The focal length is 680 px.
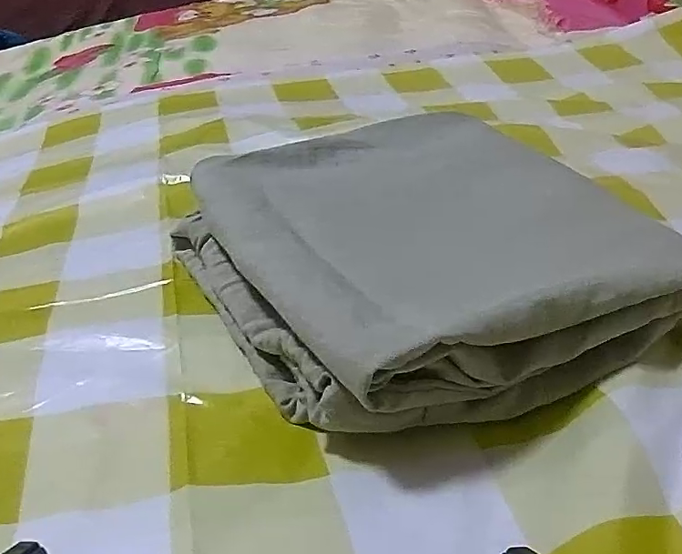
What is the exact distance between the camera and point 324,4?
964 mm

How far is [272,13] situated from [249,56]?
0.289 meters

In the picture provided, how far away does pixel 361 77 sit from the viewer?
0.651 meters

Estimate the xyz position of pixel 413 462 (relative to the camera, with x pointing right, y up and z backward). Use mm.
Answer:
(25, -62, -224)

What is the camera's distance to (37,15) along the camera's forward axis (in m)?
1.914

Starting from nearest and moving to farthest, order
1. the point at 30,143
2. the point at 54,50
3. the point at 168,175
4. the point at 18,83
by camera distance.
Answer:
the point at 168,175 → the point at 30,143 → the point at 18,83 → the point at 54,50

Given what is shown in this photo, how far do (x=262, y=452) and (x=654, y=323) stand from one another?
16.1cm

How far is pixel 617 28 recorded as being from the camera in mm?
698

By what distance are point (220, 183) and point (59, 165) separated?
25.9 cm

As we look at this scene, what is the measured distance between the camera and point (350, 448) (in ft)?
0.758

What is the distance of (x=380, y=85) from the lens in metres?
0.628

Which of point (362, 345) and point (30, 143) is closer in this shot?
point (362, 345)

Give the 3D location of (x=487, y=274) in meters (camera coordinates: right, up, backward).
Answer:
(0.057, 0.002, -0.260)

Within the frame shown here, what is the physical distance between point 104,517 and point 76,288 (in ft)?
0.523

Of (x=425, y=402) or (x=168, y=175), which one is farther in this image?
(x=168, y=175)

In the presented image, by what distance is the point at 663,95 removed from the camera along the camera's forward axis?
0.556 m

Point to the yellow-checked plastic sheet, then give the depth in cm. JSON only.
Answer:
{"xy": [48, 454], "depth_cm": 22.7}

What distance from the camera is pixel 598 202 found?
0.317 m
